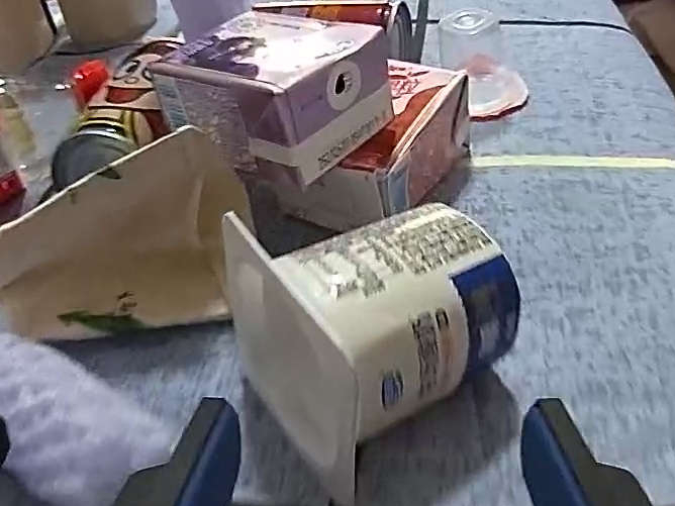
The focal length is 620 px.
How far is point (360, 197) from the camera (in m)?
0.209
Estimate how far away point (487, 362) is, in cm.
16.0
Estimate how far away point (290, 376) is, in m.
0.145
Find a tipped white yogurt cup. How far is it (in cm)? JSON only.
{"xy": [380, 318], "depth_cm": 13.8}
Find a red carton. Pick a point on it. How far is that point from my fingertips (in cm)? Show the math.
Where the fingertips would meet: pixel (381, 430), depth ≈ 12.9 cm
Red carton: pixel (410, 146), depth ≈ 21.1 cm
Ahead = object depth - fingertip depth = 21.1 - 12.9 = 8.2 cm
Right of the fingertips ≈ 1.1 cm
Down from the fingertips ≈ -7.5 cm
Distance = √(ahead² + right² + down²) = √(8.2² + 1.1² + (-7.5)²) = 11.2 cm
